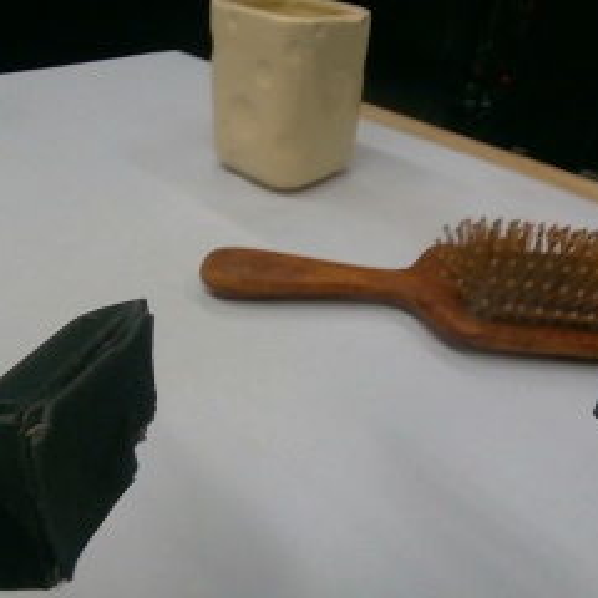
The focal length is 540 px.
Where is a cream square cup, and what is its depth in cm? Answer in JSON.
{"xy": [287, 43], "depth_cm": 31.1}
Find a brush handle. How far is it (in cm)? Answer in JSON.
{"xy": [242, 272], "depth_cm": 26.5}
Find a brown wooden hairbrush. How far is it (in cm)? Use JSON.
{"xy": [522, 287], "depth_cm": 25.5}
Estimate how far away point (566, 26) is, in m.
1.609
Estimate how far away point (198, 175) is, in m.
0.383
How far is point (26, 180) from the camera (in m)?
0.355
